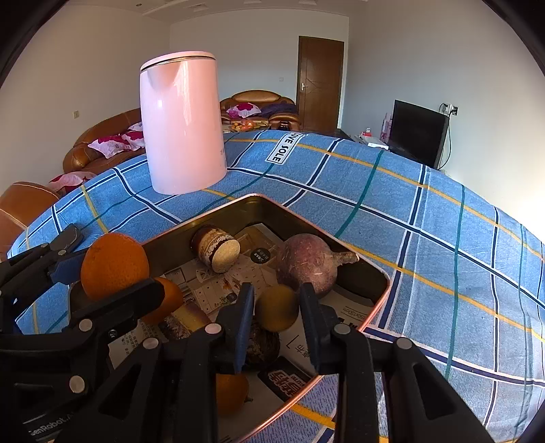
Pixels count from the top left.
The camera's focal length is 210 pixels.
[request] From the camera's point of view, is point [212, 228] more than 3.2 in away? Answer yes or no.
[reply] yes
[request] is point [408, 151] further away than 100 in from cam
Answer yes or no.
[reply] no
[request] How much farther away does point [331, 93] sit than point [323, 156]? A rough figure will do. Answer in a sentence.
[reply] Seen from the camera, point [331, 93] lies further off than point [323, 156] by about 121 in.
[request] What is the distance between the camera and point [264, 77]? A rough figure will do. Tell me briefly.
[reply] Point [264, 77] lies at roughly 124 in from the camera.
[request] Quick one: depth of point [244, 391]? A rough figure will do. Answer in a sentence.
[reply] Relative to the camera, point [244, 391] sits at a depth of 3 in.
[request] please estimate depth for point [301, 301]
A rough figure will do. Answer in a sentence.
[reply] From the look of it, point [301, 301] is 4 in from the camera.
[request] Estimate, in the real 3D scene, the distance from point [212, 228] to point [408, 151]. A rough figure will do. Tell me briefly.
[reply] From point [212, 228] to point [408, 151] it is 72 in.
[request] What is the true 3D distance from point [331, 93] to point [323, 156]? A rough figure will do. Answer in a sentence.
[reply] The segment joining point [331, 93] and point [323, 156] has a length of 166 in.
